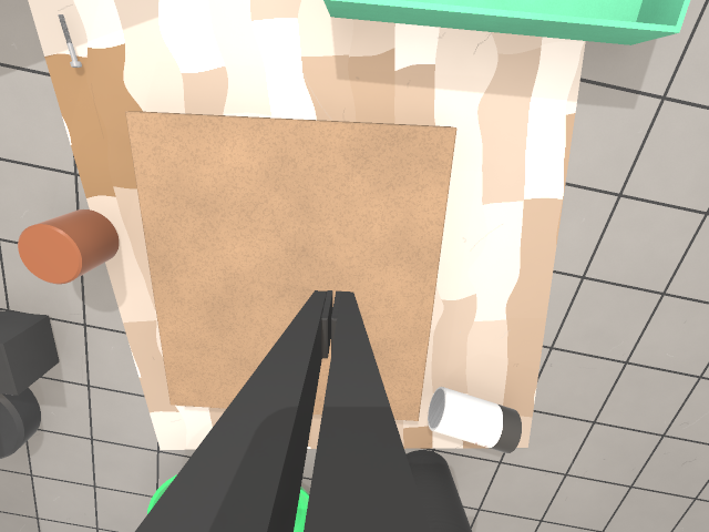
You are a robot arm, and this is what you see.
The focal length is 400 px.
Q1. How far does the cylinder at pixel (68, 245) lie from the point of view of this shot?
1: 51cm
2: 24cm
A1. 2

Q2. Which is at less depth: the cup at pixel (438, 492) or the bolt at pixel (69, 42)?
1: the bolt
2: the cup
A2. 1

Q3. Determine the distance from the bolt at pixel (69, 42) to the cup at pixel (438, 492).
1: 73cm
2: 38cm
A3. 2

Q4. How far back from the lens is the battery at pixel (474, 420)?
1: 29cm
2: 16cm
A4. 1

Q5. Depth reading at the cube at pixel (24, 350)?
1: 29cm
2: 53cm
A5. 1

Q6. What depth does the camera see the box at pixel (288, 239) at?
1: 13cm
2: 25cm
3: 48cm
A6. 2

